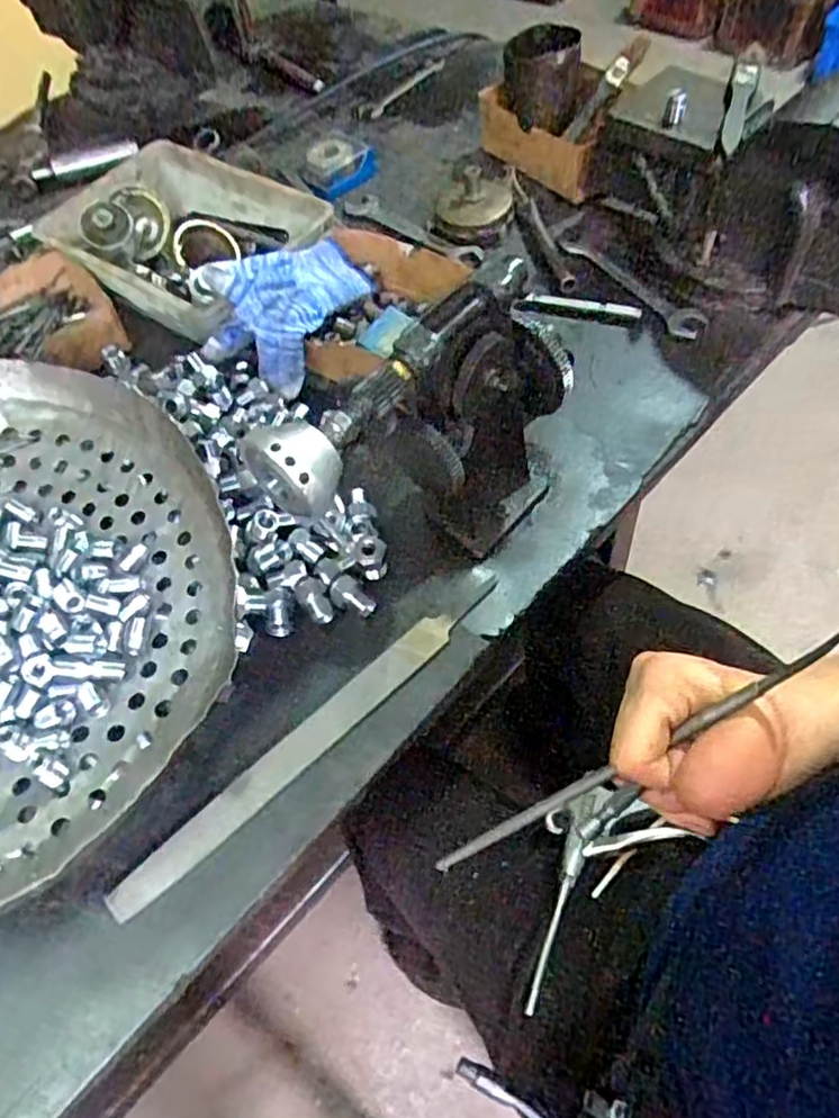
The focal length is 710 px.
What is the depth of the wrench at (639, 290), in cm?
64.0
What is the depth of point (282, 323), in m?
0.58
